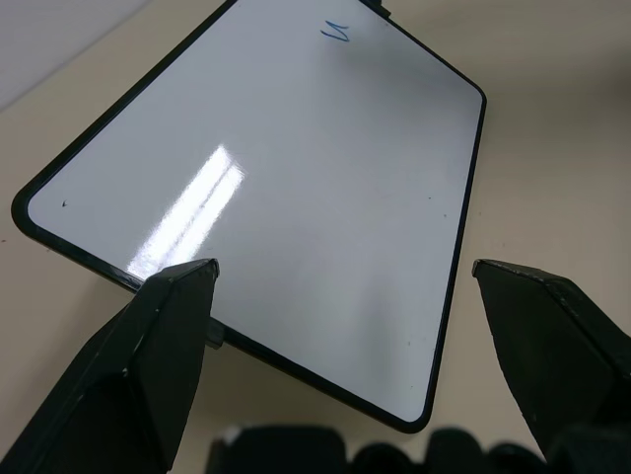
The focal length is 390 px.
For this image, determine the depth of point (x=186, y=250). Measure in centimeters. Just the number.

16.6

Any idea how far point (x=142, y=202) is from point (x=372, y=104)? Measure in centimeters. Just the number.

16.2

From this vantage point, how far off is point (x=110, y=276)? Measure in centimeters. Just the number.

14.8

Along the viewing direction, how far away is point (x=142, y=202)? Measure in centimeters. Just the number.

16.3

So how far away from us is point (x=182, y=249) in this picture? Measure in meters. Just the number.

0.165

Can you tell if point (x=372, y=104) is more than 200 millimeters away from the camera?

yes

